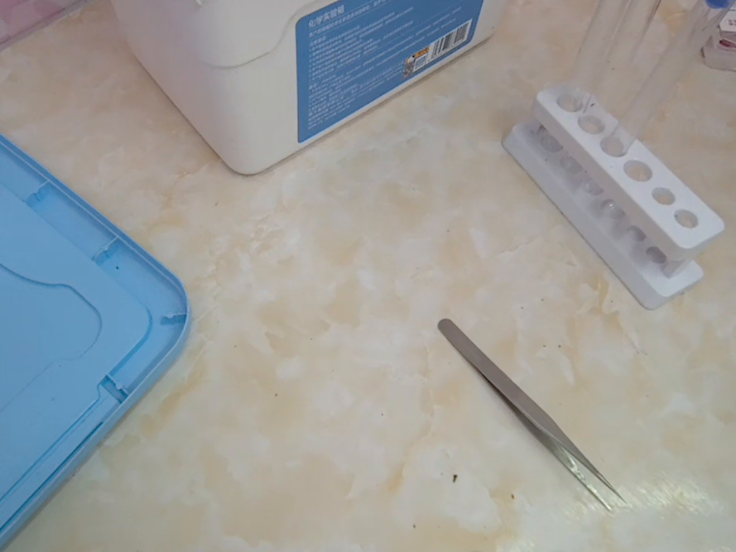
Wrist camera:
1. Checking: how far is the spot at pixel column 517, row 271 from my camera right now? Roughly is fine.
38 cm
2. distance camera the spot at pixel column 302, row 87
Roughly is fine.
37 cm
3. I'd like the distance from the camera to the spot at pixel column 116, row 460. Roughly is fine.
30 cm
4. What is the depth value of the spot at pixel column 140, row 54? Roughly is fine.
43 cm
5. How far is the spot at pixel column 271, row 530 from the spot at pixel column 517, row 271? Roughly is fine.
22 cm
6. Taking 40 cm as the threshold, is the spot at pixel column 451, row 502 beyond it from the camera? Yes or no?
no
